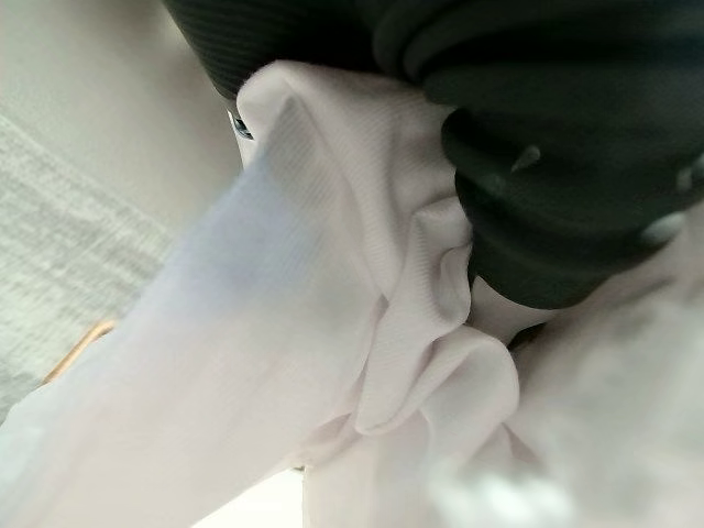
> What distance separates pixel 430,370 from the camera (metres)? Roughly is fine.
0.08 m
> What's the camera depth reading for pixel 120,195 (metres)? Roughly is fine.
0.75 m
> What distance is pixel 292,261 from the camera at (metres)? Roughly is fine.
0.08 m
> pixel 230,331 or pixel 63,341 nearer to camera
Pixel 230,331
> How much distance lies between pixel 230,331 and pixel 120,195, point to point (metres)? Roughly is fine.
0.85 m
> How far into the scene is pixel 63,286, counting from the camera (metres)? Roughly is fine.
0.56 m
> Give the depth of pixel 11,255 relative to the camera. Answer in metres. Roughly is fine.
0.53 m
